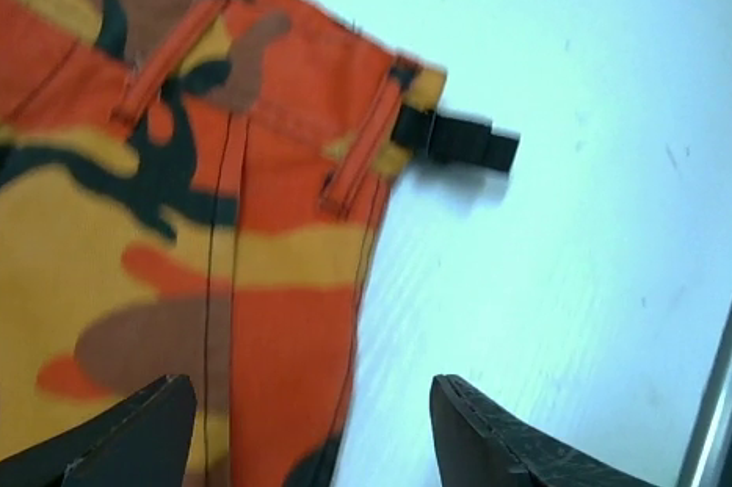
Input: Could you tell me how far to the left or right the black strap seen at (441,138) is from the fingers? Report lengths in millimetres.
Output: right 44 mm
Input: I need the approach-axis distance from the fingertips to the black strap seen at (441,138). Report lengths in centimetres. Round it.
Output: 10 cm
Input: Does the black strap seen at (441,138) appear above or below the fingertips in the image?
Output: above
